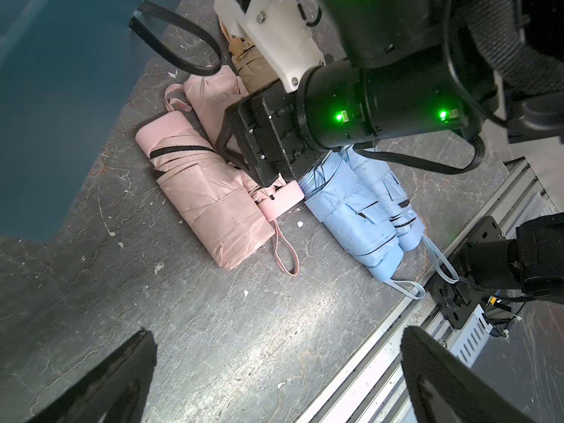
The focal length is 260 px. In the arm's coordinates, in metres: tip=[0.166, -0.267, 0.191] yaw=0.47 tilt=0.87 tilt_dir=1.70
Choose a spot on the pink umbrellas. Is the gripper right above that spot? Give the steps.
Pink umbrellas: pixel (207, 196)
Spot straight below the gripper: (212, 316)
Error right in the picture ~ -0.019 m
Error up in the picture ~ 0.099 m
Picture right, in the arm's axes = (cos(yaw), sin(yaw)) = (cos(0.47), sin(0.47)) = (0.892, 0.453)
Picture up, in the arm's axes = (-sin(yaw), cos(yaw)) = (-0.453, 0.892)
Move = error right * picture right + error up * picture up = -0.019 * (0.892, 0.453) + 0.099 * (-0.453, 0.892) = (-0.062, 0.080) m
Target = tip + move = (0.166, -0.267) + (-0.062, 0.080) = (0.104, -0.187) m
Length of the move = sqrt((-0.062)**2 + 0.080**2) = 0.101 m
Lined up (within 0.02 m)? 0.101 >= 0.02, so no
